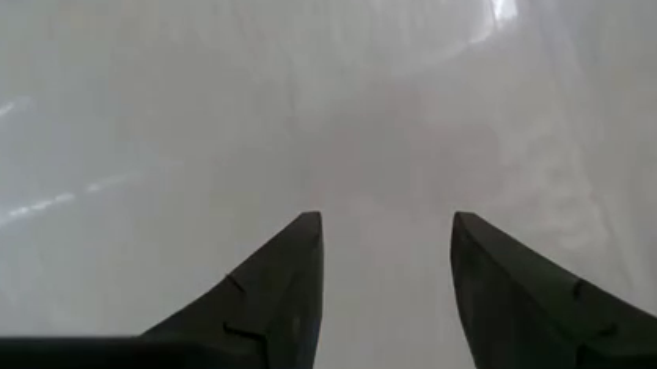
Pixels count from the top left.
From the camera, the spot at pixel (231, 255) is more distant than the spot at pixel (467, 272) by 14.8 cm.
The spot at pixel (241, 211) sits 23.8 cm from the camera.
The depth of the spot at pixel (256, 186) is 23.5 cm.
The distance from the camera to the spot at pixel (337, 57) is 22.2 cm.
